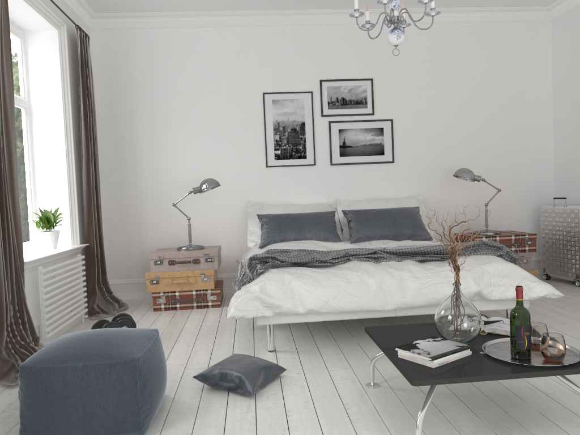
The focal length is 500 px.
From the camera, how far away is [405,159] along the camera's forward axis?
563 cm

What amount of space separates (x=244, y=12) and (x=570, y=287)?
14.4ft

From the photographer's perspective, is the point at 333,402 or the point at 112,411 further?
the point at 333,402

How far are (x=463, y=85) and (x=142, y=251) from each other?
4009 mm

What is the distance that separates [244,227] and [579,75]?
3.88 meters

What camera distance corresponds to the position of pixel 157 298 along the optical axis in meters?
4.77

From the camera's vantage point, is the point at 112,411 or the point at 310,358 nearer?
the point at 112,411

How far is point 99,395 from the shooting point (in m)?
2.13

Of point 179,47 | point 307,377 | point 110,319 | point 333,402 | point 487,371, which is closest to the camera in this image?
point 487,371

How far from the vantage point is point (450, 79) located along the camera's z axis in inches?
222

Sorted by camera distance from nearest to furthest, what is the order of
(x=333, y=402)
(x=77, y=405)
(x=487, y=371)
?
(x=487, y=371), (x=77, y=405), (x=333, y=402)

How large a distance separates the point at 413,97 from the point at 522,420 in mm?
4075

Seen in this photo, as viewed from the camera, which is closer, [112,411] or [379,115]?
[112,411]

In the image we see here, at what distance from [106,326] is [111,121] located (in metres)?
2.55

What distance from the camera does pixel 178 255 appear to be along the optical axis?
15.6 ft

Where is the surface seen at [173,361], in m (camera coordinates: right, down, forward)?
(-0.76, 0.94, 3.27)

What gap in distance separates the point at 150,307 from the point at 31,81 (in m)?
2.35

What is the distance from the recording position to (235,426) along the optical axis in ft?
7.54

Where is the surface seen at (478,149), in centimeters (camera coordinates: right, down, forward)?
(213, -77, 569)

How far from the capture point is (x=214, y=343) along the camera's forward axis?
3635 mm

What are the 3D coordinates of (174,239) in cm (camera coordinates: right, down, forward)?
(-126, 24, 546)

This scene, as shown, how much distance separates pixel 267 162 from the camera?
18.0 ft

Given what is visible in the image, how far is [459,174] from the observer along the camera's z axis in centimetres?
515
